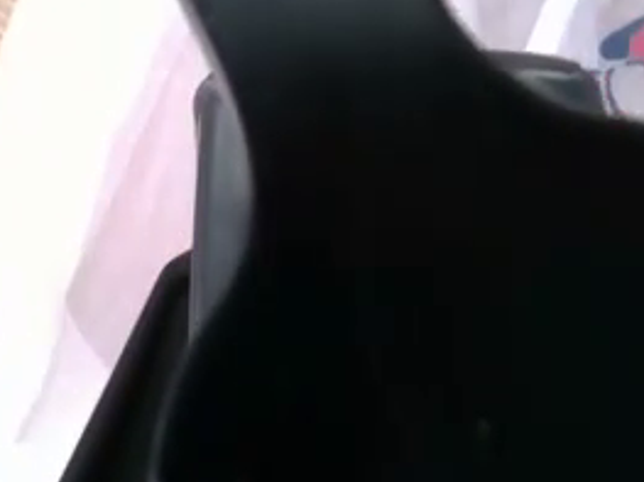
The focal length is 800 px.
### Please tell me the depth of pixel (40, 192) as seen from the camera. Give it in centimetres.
Around 18.9 cm.

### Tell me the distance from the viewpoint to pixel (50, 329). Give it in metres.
Around 0.200 m.

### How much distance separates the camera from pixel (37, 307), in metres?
Around 0.197 m.

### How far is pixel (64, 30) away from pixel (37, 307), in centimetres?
Around 6.7 cm.

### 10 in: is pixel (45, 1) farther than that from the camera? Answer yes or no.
No.

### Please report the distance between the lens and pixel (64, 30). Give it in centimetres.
Around 18.4 cm.

